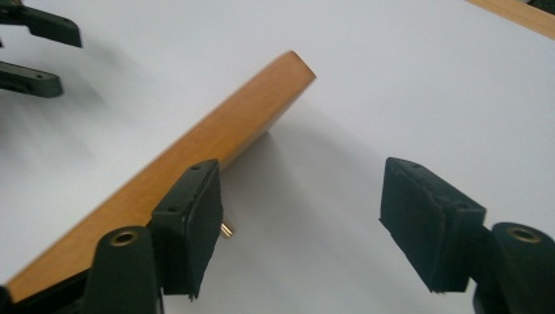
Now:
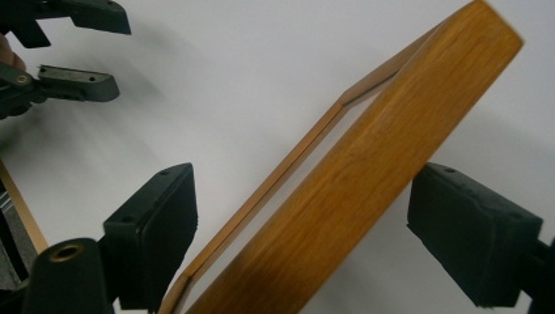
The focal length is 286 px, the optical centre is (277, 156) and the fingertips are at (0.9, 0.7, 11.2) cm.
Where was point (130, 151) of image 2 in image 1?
[66, 147]
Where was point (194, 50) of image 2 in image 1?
[140, 68]
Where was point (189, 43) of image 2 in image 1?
[137, 63]
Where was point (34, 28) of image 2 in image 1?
out of view
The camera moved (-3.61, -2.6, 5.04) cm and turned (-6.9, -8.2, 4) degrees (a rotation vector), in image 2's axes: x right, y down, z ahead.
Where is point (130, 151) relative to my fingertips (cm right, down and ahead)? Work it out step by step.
Same point in image 1: (66, 147)
Lens distortion: small
With the camera's turn undone = (66, 147) rotated by (6.9, 8.2, -4) degrees = (121, 127)
Disparity in y = 127 − 151 = -24 px
Pixels from centre = 127 − 156 = -29 px
Depth = (focal length × move down − pixels from centre × move ahead) ÷ disparity = (286 × (-2.6) − (-29) × 5.04) ÷ (-24) = (-743.6 − (-146.16)) ÷ (-24) = -597.44 ÷ (-24) = 24.9 cm
Right of the camera = (x − centre x) × depth ÷ focal length = (130 − 277) × 24.9 ÷ 286 = -12.8 cm
Down from the camera = (y − centre y) × depth ÷ focal length = (151 − 156) × 24.9 ÷ 286 = -0.4 cm
Offset = (right, down, depth) − fingertips = (-12.8, -0.4, 24.9) − (0.9, 0.7, 11.2) = (-13.7, -1.1, 13.7) cm
Between the fingers? no
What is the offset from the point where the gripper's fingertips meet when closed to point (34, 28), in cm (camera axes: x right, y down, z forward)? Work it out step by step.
Same point in image 1: out of view, so can't triangulate
Depth ≈ 21.3 cm
Right of the camera ≈ -18.2 cm
Down from the camera ≈ -9.7 cm
Offset = (right, down, depth) − fingertips = (-18.2, -9.7, 21.3) − (0.9, 0.7, 11.2) = (-19.1, -10.4, 10.1) cm
Between the fingers? no
